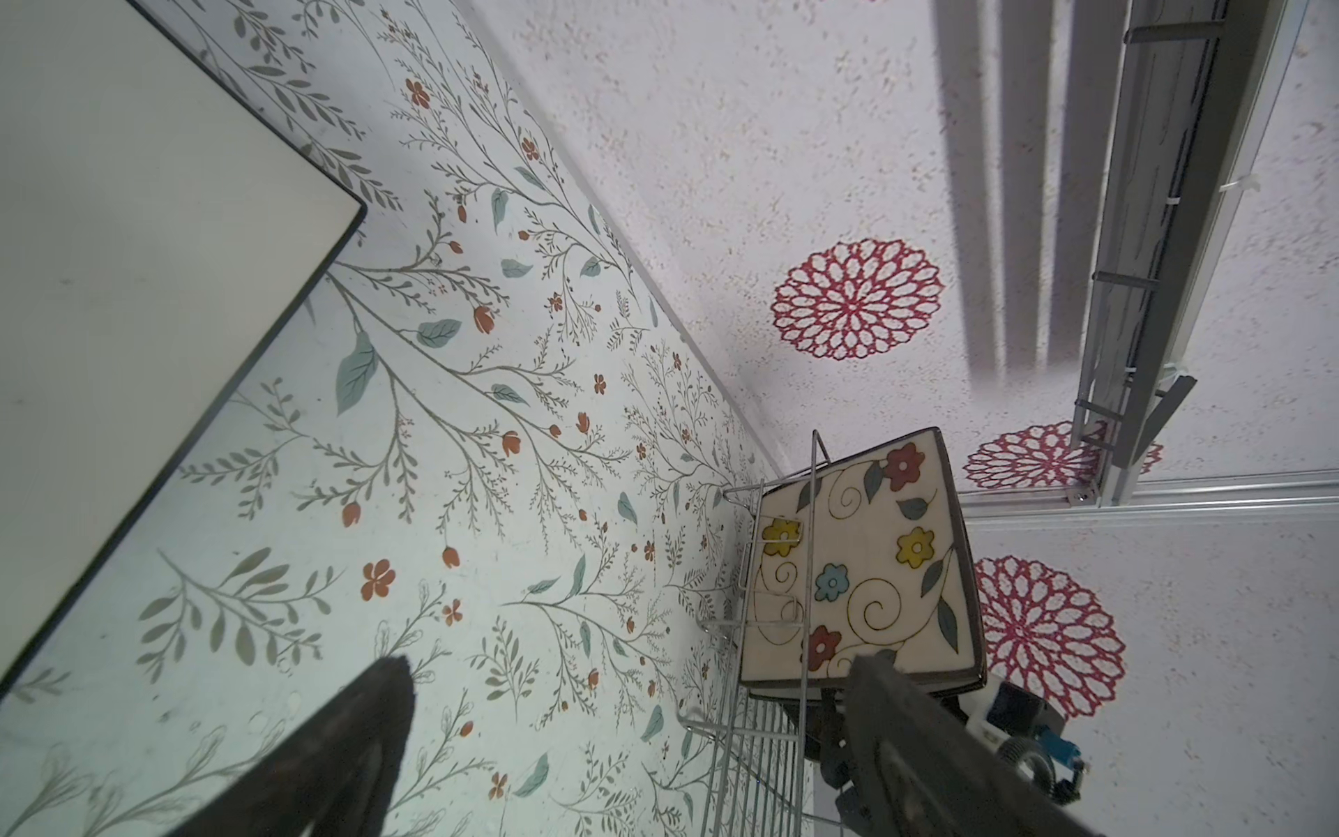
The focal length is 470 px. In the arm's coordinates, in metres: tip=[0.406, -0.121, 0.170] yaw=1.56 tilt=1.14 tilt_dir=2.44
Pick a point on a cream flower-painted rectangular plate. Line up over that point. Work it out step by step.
Cream flower-painted rectangular plate: at (886, 594)
Spot straight below the gripper: (278, 634)
Gap right in the picture: about 0.370 m
Gap up in the picture: about 0.005 m
Picture right, in the arm's axes = (cos(yaw), sin(yaw)) = (cos(1.56), sin(1.56)) = (0.011, 1.000)
Picture up, in the arm's axes = (-sin(yaw), cos(yaw)) = (-1.000, 0.011)
Move = gap right * picture right + gap up * picture up = 0.370 * (0.011, 1.000) + 0.005 * (-1.000, 0.011) = (-0.001, 0.370) m
New position = tip + move = (0.406, -0.121) + (-0.001, 0.370) = (0.405, 0.249) m
Distance to move = sqrt((-0.001)^2 + 0.370^2) = 0.370 m
Lined up before the move (within 0.02 m)? 0.370 >= 0.02, so no
